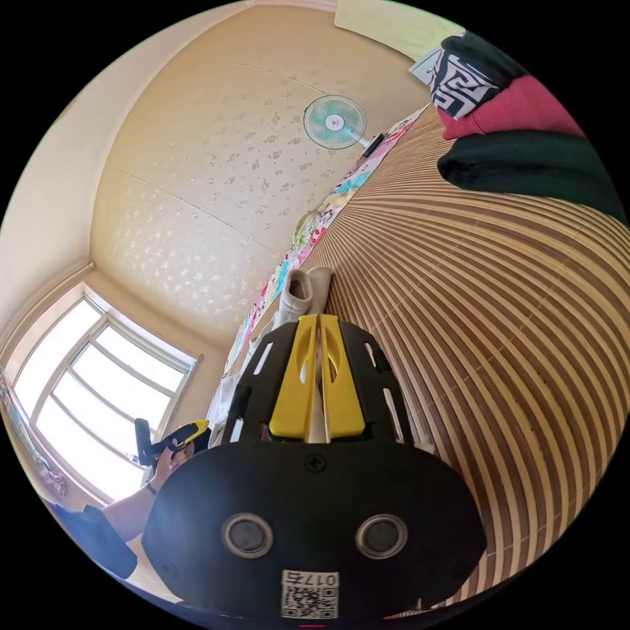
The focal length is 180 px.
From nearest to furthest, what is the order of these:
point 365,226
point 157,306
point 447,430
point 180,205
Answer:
point 447,430, point 365,226, point 180,205, point 157,306

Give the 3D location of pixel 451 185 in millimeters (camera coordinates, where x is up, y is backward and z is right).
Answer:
(205, -181, 208)

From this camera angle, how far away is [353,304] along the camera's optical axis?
10.54 inches

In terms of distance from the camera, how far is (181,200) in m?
1.312

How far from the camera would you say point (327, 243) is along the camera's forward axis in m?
0.625

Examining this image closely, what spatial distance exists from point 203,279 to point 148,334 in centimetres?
112.5

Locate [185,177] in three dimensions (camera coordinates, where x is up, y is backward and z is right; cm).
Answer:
(140.2, -117.9, -124.0)

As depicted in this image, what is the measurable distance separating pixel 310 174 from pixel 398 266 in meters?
1.640

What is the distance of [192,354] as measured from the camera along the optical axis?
2.069m

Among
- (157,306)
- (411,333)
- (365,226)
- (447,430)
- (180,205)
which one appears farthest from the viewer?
(157,306)

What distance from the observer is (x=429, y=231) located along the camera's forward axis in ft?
0.627

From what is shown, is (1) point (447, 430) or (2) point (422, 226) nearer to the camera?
(1) point (447, 430)

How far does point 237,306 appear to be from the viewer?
2.081 metres

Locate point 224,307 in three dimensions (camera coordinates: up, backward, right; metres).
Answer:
(0.178, -2.075, -1.072)

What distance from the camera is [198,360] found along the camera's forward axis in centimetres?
204.8

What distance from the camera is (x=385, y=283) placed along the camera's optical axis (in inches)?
8.82

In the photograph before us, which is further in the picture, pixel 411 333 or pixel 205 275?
pixel 205 275

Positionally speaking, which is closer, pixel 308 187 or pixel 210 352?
pixel 308 187

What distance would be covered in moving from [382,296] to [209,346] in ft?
8.571

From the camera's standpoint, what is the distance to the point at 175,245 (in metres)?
1.579

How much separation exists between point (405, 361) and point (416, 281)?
90 millimetres

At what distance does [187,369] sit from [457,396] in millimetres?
2786

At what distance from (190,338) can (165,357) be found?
17.97 inches
